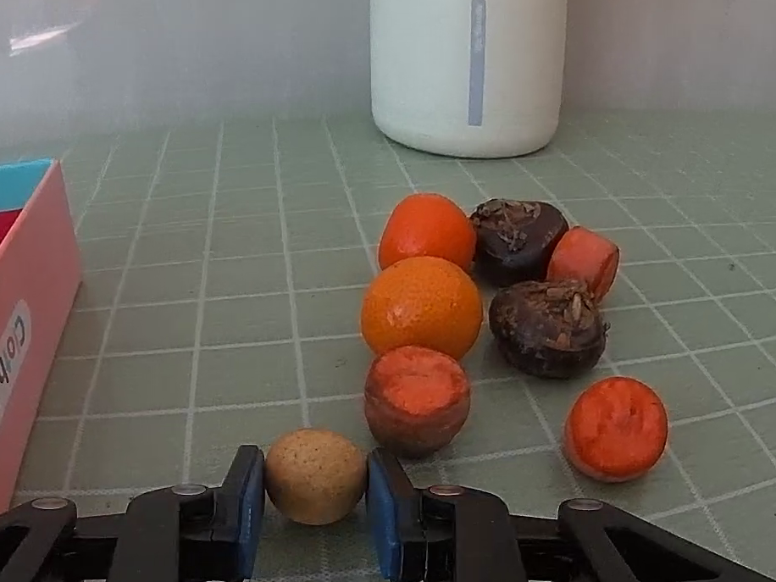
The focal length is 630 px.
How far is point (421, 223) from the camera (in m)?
0.234
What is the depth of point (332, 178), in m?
0.360
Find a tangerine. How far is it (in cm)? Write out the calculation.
Position in the image: (423, 301)
Edge pixels: (362, 302), (481, 310)
Size in the image = sqrt((481 - 362)^2 + (310 - 302)^2) = 119 px
Physical size: about 3.8 cm
Distance = focal length * physical size / size in the image = 630 * 3.8 / 119 = 20.1 cm
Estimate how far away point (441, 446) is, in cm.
18.3
